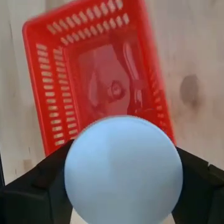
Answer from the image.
Depth difference? the basket at (84, 81) vs. the cap at (84, 186).
A. 0.149 m B. 0.014 m C. 0.031 m D. 0.068 m
Answer:
A
I need the actual distance from the cap at (84, 186) to the basket at (84, 81), not the on-screen one.
A. 0.297 m B. 0.163 m
Answer:
B
Which of the point at (8, 35) and the point at (121, 69) is the camera farther from?
A. the point at (121, 69) B. the point at (8, 35)
Answer:
B
Checking: how far is the point at (22, 157) from my camera right now?
A. 0.255 m B. 0.097 m C. 0.157 m D. 0.412 m
Answer:
A
Estimate the true distance between the point at (8, 35) and the point at (64, 64).
A. 0.104 m B. 0.048 m
Answer:
A
If I drew a straight line from the point at (22, 157) to the point at (121, 69), how long would it be?
A. 0.078 m B. 0.368 m C. 0.169 m D. 0.036 m
Answer:
C
